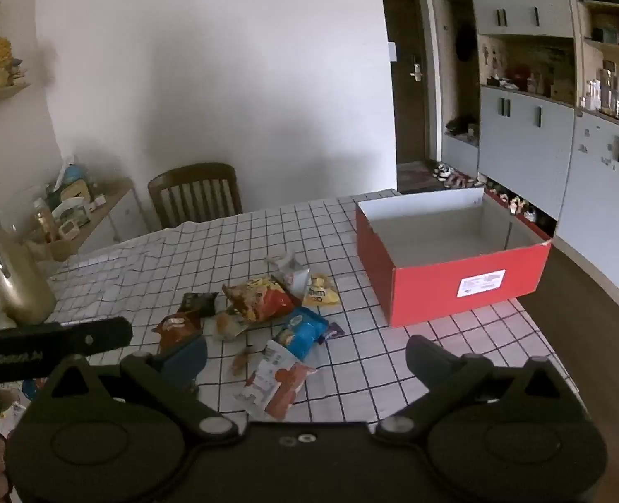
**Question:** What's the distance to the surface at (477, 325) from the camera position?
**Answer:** 0.392m

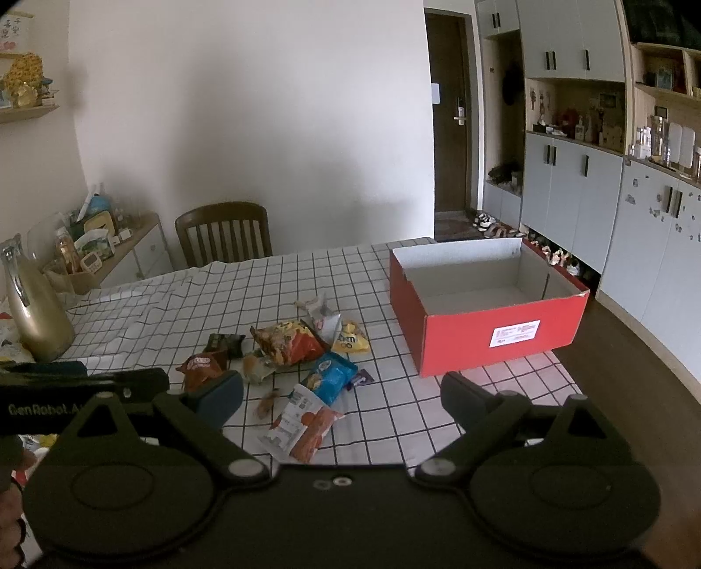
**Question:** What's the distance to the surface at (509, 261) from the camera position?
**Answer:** 0.583m

